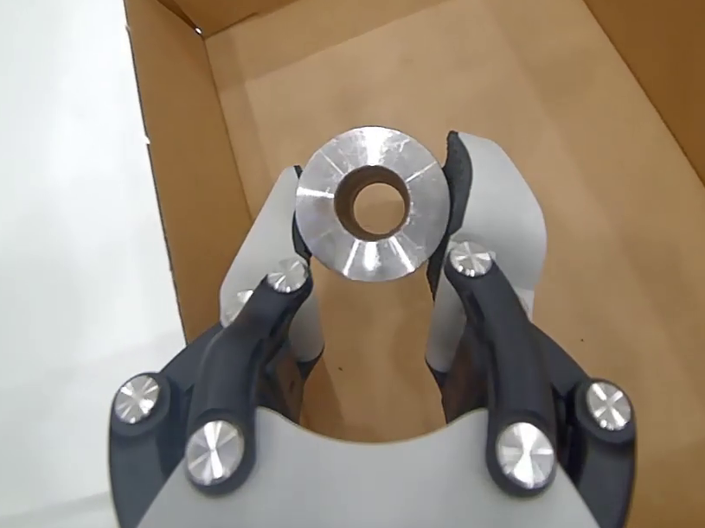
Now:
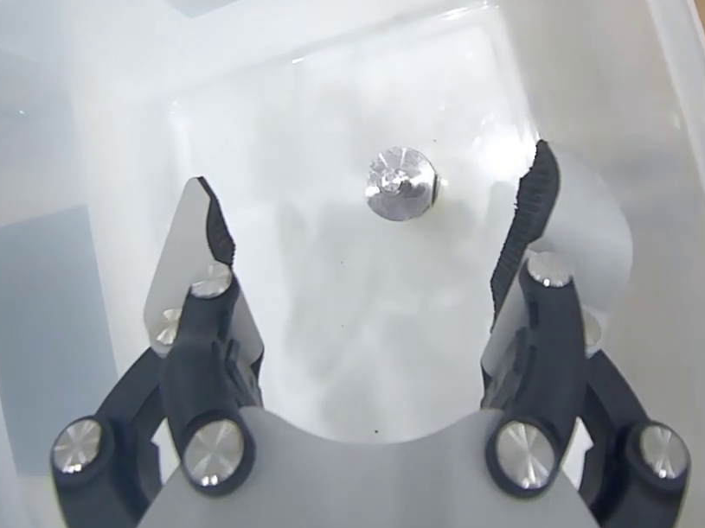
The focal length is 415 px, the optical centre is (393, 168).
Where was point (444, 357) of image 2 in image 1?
out of view
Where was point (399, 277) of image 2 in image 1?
out of view
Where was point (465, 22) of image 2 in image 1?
hidden
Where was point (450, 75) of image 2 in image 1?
out of view
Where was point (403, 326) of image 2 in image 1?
out of view
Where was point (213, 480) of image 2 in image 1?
on the gripper
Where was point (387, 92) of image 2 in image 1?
out of view
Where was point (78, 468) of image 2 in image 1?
on the gripper
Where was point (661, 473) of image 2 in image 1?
on the gripper
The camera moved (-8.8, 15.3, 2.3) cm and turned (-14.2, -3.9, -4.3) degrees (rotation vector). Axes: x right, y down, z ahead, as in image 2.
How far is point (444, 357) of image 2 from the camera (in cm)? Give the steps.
Match in image 1: out of view, so can't triangulate
Depth ≈ 17.5 cm
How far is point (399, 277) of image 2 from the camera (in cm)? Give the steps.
Match in image 1: out of view, so can't triangulate
Depth ≈ 18.0 cm
